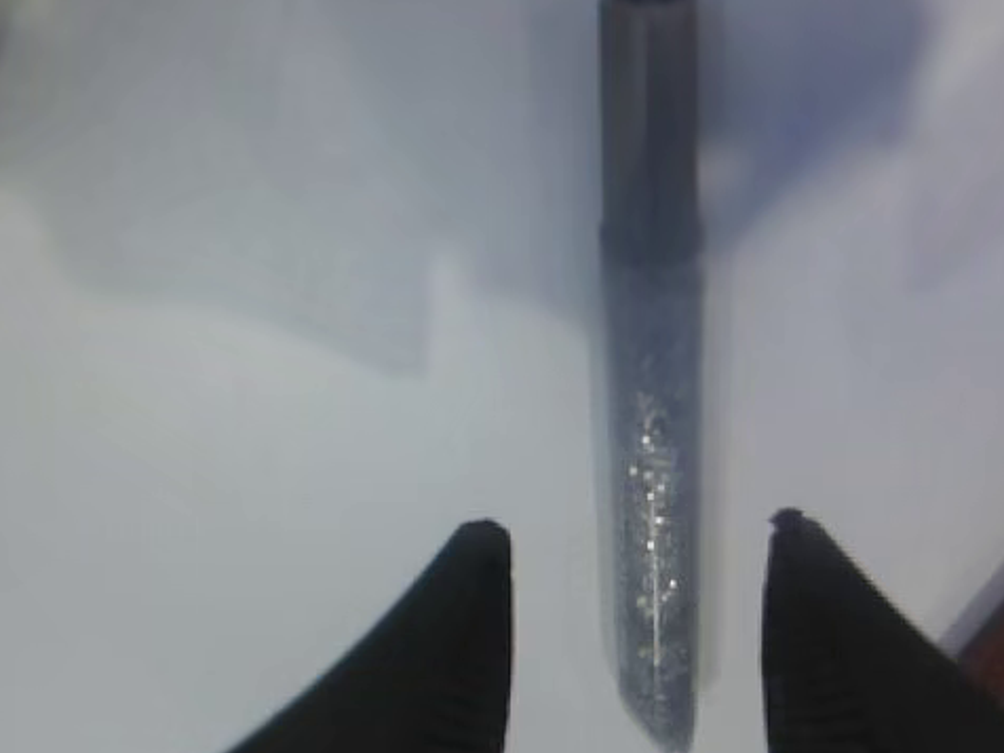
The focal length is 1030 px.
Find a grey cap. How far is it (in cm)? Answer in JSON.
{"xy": [650, 123], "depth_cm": 13.1}
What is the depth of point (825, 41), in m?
0.14
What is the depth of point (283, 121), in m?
0.14
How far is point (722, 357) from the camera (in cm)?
15.9
